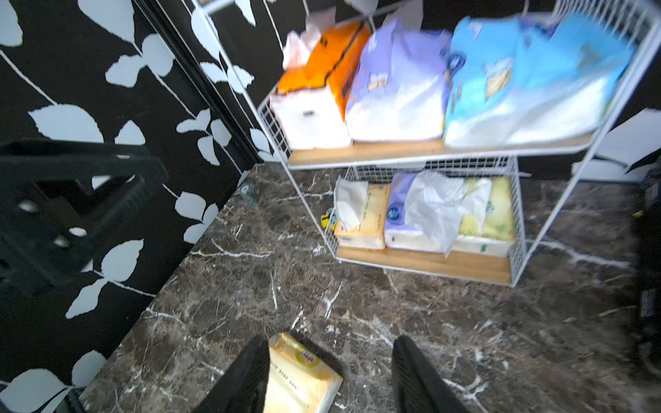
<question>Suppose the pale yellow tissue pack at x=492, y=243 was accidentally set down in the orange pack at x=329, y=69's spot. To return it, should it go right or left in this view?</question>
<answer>Right</answer>
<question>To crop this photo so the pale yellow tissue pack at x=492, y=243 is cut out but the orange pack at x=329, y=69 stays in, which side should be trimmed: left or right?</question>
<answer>Right</answer>
